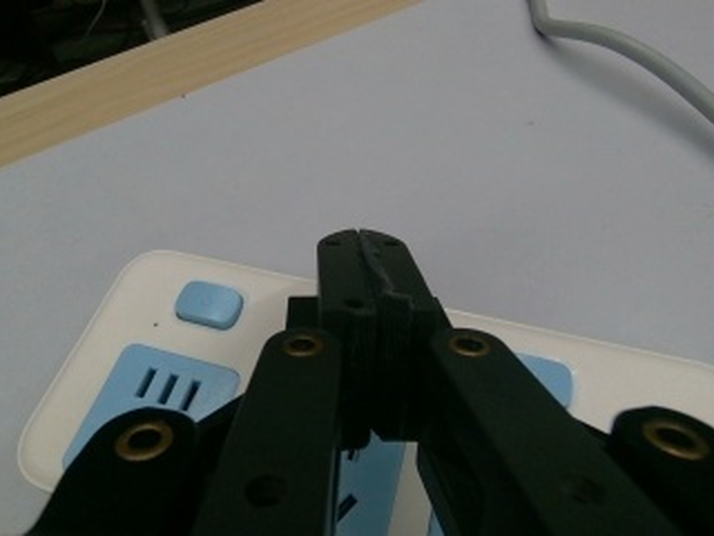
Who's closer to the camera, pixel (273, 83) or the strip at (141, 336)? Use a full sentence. In the comparison between pixel (273, 83) and the strip at (141, 336), the closer to the camera is the strip at (141, 336).
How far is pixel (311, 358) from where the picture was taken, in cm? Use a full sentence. In this image, the depth of pixel (311, 358) is roughly 6.9 cm.
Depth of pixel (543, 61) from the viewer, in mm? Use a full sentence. Looking through the camera, pixel (543, 61) is about 236 mm away.
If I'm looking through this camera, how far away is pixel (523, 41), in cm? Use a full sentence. The range from the camera to pixel (523, 41) is 24.6 cm.
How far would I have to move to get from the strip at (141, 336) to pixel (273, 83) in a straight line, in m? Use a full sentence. From the strip at (141, 336) to pixel (273, 83) it is 0.156 m.
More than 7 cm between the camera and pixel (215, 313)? yes
